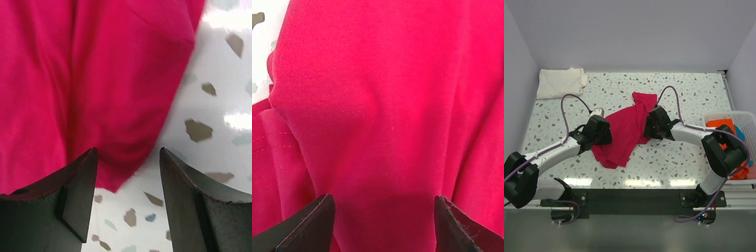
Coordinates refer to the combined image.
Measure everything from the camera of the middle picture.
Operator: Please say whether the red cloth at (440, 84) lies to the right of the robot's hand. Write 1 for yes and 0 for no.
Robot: 1
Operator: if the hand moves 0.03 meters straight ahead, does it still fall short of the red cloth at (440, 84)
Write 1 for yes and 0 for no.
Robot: 1
